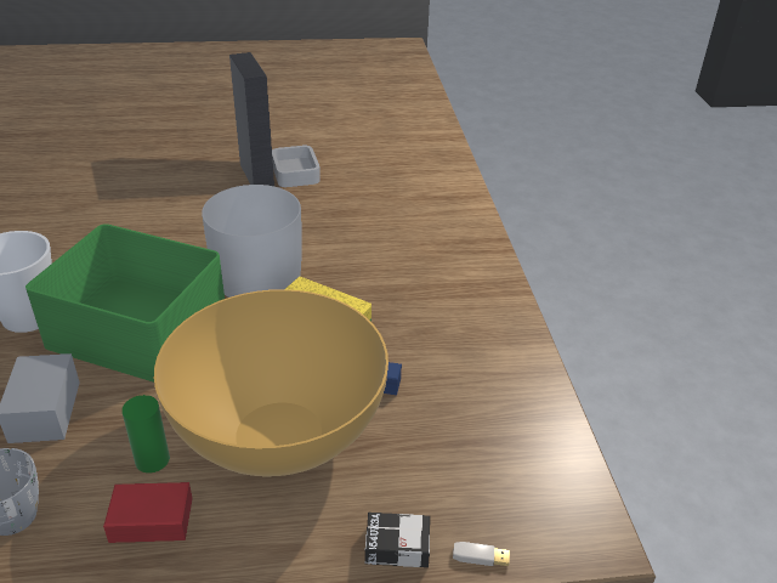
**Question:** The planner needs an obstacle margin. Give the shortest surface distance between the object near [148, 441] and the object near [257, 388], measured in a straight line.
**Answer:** 0.5cm.

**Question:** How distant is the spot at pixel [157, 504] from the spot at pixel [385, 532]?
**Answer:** 18.5cm.

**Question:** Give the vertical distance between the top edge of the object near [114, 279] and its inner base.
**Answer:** 7.5cm.

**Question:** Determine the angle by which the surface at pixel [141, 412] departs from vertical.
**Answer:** 89°.

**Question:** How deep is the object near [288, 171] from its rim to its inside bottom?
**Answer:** 1.7cm.

